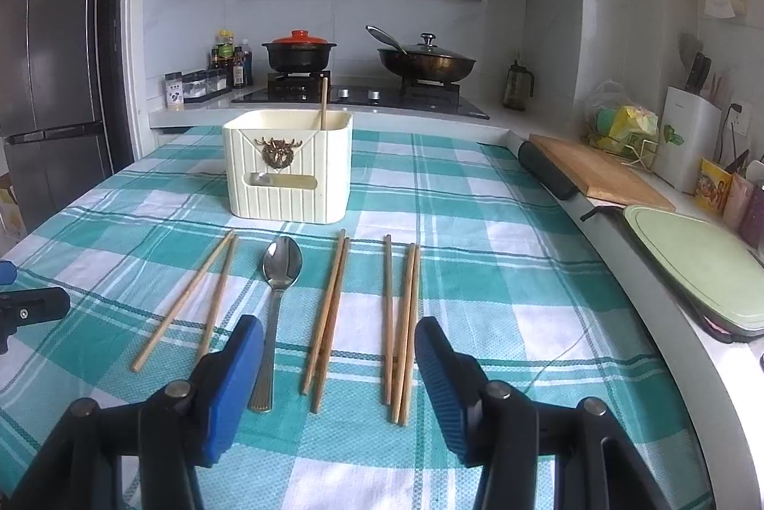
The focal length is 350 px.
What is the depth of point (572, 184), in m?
0.451
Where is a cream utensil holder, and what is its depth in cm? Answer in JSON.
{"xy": [266, 144], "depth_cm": 40.3}
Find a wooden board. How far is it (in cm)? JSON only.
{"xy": [599, 175], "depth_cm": 45.7}
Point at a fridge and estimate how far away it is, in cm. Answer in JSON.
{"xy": [45, 160], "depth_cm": 99.3}
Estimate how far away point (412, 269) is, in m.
0.366
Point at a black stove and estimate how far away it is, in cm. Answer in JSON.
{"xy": [285, 89], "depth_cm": 105.1}
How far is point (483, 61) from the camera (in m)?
1.187
